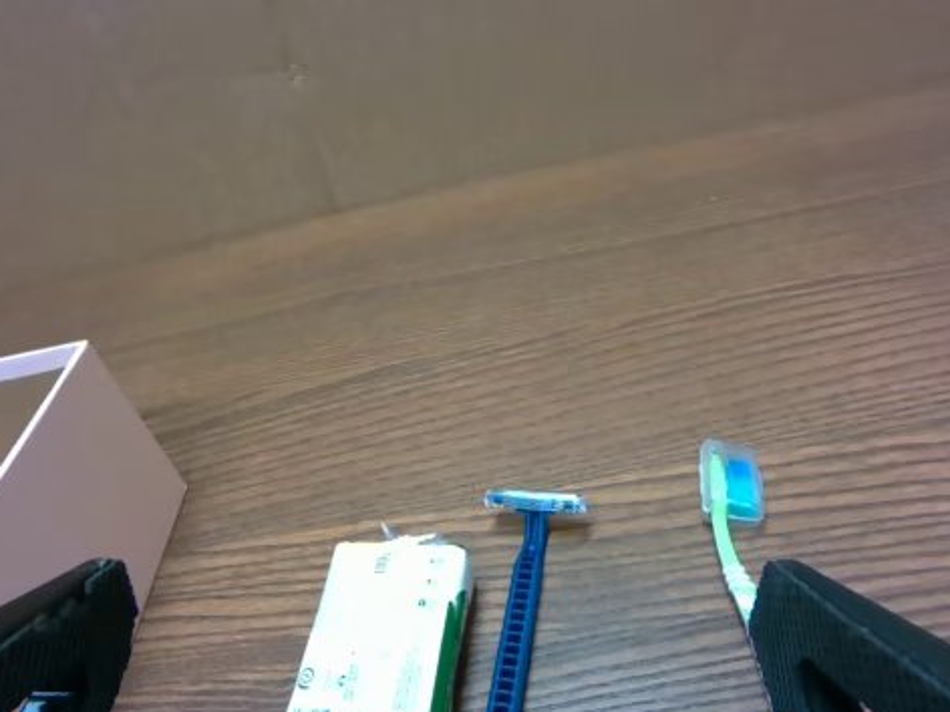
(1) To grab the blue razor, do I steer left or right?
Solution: With the gripper as reference, the blue razor sits to the right.
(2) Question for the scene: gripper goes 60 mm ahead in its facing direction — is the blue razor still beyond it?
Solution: yes
